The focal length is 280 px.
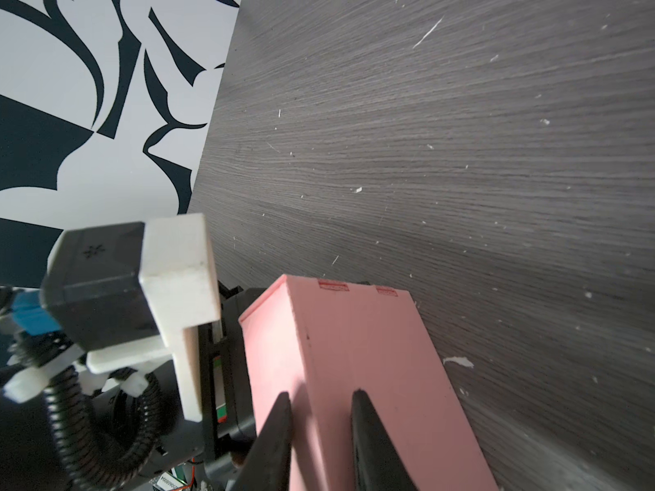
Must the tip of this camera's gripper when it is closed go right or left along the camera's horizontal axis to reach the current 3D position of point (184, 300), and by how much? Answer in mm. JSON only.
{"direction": "left", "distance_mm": 44}

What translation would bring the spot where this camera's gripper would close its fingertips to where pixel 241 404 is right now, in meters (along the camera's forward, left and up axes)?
(0.031, 0.037, -0.017)

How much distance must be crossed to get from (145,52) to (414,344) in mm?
623

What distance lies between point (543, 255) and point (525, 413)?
7.0 centimetres

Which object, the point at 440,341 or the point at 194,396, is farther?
the point at 440,341

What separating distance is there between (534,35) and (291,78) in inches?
9.89

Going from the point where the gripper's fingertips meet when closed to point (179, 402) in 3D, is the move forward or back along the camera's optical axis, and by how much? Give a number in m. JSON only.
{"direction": "forward", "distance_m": 0.049}

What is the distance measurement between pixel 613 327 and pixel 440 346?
74mm

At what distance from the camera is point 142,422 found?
0.463 ft

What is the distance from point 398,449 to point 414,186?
145 millimetres

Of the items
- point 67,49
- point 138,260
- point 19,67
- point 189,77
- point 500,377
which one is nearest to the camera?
point 138,260

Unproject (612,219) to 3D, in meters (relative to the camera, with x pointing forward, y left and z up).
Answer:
(0.122, -0.124, 0.011)

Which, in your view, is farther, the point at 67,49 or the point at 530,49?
the point at 67,49

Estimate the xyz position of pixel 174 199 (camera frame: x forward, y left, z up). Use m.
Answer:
(0.568, 0.319, 0.090)

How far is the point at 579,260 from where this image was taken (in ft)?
0.414

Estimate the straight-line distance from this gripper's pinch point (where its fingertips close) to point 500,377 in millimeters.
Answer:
100

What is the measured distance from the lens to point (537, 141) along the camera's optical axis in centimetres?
14.6

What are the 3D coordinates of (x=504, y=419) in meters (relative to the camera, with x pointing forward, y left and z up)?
(0.134, -0.086, -0.079)

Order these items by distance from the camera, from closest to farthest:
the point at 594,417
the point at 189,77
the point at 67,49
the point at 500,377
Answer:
the point at 594,417 < the point at 500,377 < the point at 67,49 < the point at 189,77

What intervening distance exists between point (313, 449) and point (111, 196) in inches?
23.30

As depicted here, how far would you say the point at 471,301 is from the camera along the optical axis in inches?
6.06

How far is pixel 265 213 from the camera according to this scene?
32.1cm

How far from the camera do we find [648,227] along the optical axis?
0.114 meters

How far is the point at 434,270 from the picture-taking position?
17.1 cm

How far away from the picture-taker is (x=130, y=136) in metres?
0.498

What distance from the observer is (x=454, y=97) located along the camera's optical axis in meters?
0.183

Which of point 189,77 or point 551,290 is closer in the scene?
point 551,290
